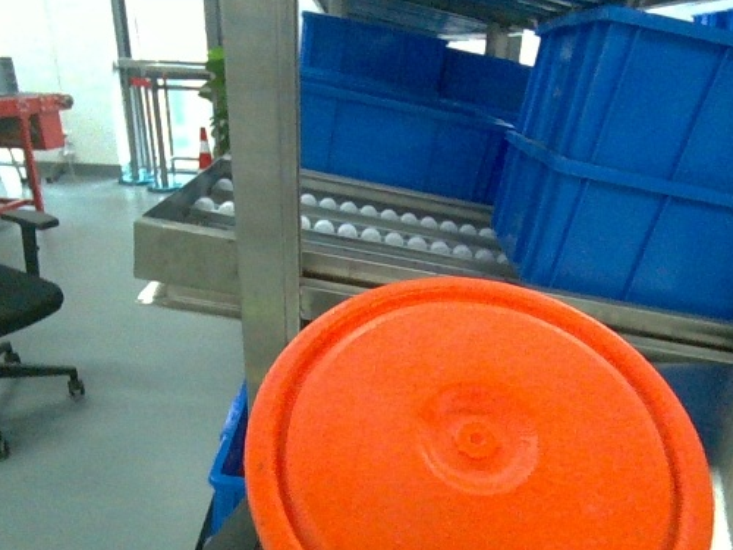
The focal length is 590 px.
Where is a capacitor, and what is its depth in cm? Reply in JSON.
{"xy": [478, 480], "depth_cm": 6.4}
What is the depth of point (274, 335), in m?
0.672
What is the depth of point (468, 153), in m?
1.130
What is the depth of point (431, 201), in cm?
112.2
